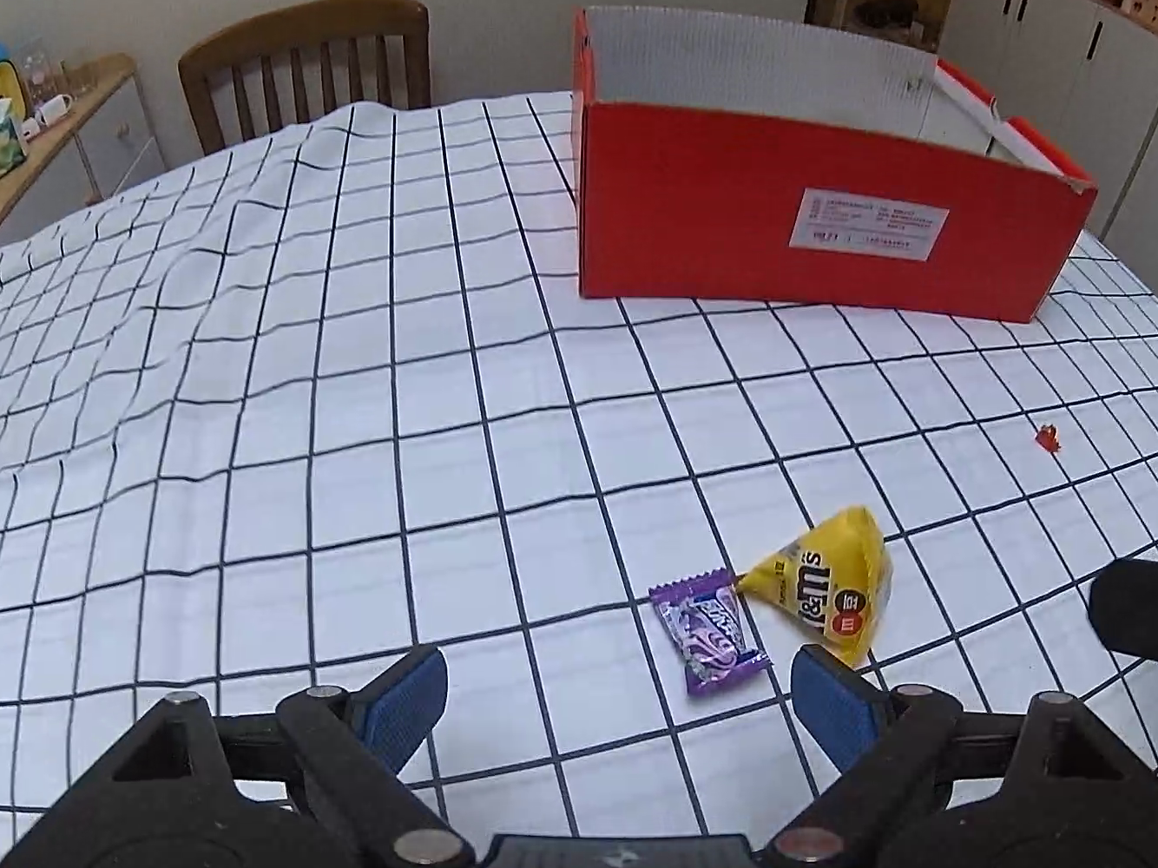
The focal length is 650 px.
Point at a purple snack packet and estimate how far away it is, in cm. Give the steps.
Location: (696, 608)
Opposite edges: (675, 642), (740, 617)
Size in pixels = √((740 - 675)² + (642 - 617)²) = 70 px
Physical size ≈ 2.3 cm
Distance from the camera = focal length · physical size / size in pixels = 650 · 2.3 / 70 = 21.4 cm
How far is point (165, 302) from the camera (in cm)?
30.3
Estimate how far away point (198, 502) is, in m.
0.230
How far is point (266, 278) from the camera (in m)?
0.319
